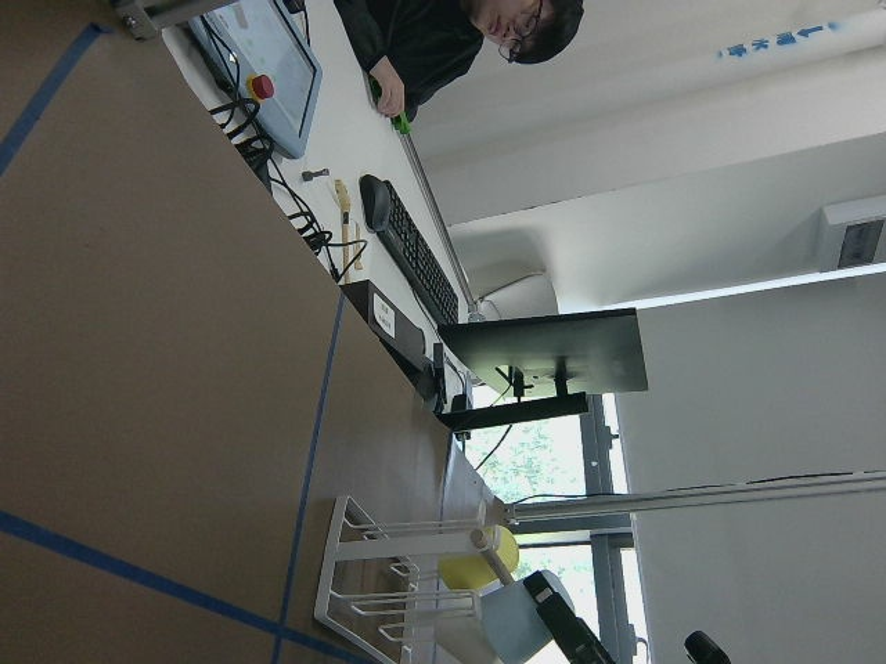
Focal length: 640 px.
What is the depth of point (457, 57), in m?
1.528
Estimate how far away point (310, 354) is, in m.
0.715
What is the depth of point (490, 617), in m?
0.647
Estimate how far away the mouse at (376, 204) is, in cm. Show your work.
Physical size ~ 10.1 cm
Edge pixels: (371, 175), (381, 229)
Size in the image = sqrt((381 - 371)**2 + (229 - 175)**2) = 55 px
Depth = focal length * physical size / size in the image = 640 * 10.1 / 55 = 117.5 cm
